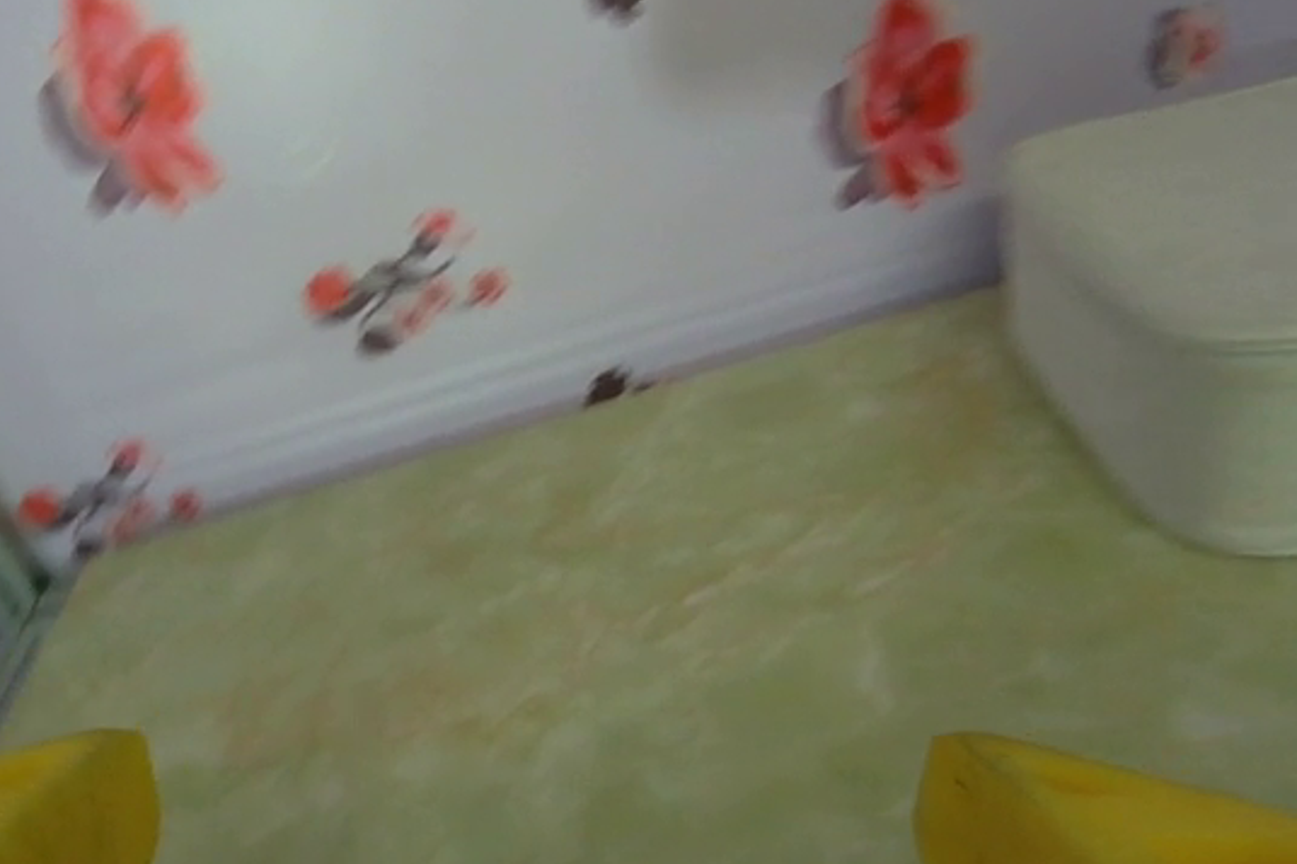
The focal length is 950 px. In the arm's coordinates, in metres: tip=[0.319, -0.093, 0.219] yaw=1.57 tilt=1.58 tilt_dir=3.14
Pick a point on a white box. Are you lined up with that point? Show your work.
White box: at (1148, 226)
Going straight down, the gripper lands: below the picture
Error right in the picture: about 0.221 m
Error up in the picture: about 0.300 m
Picture right, in the arm's axes = (cos(yaw), sin(yaw)) = (cos(1.57), sin(1.57)) = (0.001, 1.000)
Picture up, in the arm's axes = (-sin(yaw), cos(yaw)) = (-1.000, 0.001)
Move = error right * picture right + error up * picture up = 0.221 * (0.001, 1.000) + 0.300 * (-1.000, 0.001) = (-0.300, 0.221) m
New position = tip + move = (0.319, -0.093) + (-0.300, 0.221) = (0.019, 0.128) m
Length of the move = sqrt((-0.300)^2 + 0.221^2) = 0.373 m
Lined up (within 0.02 m)? 0.373 >= 0.02, so no
